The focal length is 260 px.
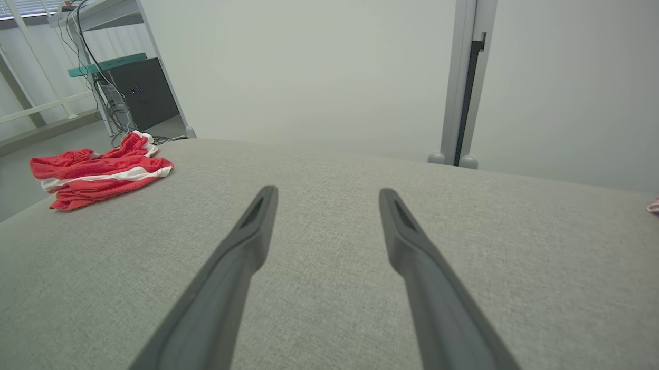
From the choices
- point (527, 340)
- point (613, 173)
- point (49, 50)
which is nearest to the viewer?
point (527, 340)

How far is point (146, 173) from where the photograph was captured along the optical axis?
400 mm

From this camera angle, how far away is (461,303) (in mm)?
62

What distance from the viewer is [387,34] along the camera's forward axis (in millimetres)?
545

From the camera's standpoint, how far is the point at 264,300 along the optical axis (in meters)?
0.20

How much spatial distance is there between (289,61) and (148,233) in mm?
572

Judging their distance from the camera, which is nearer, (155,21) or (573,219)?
(573,219)

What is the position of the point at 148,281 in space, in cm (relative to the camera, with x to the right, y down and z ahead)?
(-16.3, 8.7, 22.9)

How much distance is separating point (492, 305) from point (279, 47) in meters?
0.72

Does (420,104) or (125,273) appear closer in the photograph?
(125,273)

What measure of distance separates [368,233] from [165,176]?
0.34 m

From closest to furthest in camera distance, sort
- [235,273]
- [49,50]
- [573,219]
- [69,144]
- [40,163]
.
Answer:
[235,273] < [573,219] < [40,163] < [69,144] < [49,50]

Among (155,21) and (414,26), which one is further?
(155,21)

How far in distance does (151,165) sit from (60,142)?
2631mm

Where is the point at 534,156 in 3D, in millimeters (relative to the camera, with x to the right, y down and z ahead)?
(434, -60, 532)

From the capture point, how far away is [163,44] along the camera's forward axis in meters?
0.89

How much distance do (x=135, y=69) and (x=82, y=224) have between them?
6.653 feet

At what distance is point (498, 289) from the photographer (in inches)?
7.17

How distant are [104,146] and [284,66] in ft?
5.99

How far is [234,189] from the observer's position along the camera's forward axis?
34.2cm

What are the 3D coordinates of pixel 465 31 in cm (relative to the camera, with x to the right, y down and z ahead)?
(26.2, -29.7, 48.1)

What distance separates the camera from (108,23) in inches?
57.44

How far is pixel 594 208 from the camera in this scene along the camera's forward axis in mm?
250
